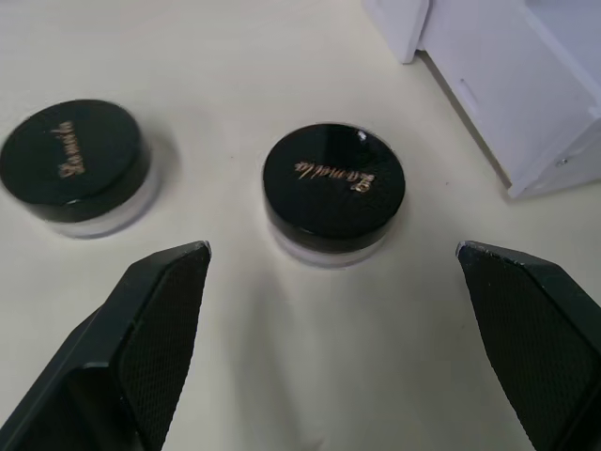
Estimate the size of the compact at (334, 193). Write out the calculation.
True size ≈ 5.5 cm
Opposite edges: (334, 124), (334, 267)
Size in the image = 267 - 124 = 143 px
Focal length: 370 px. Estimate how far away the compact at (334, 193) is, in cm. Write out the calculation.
Depth = focal length × true size / size in the image = 370 × 5.5 / 143 = 14.2 cm
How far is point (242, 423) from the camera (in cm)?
11.4
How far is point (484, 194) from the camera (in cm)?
15.7
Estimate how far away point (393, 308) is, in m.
0.13
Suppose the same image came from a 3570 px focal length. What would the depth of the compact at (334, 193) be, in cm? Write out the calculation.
Depth = focal length × true size / size in the image = 3570 × 5.5 / 143 = 137.3 cm
